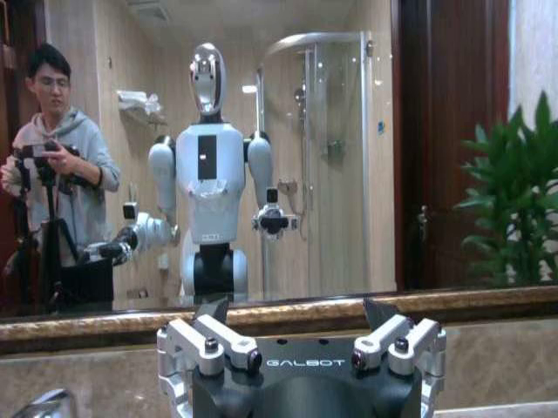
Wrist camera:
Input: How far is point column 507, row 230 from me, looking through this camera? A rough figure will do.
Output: Somewhere near 26 inches.
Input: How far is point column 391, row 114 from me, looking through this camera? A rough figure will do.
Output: Somewhere near 68 inches.
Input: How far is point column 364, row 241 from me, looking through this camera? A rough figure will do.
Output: Somewhere near 83 inches.
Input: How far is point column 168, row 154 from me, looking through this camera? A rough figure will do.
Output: Somewhere near 43 inches.
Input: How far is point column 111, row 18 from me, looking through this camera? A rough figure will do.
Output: Somewhere near 79 inches.
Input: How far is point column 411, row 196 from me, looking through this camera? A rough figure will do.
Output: Somewhere near 62 inches.
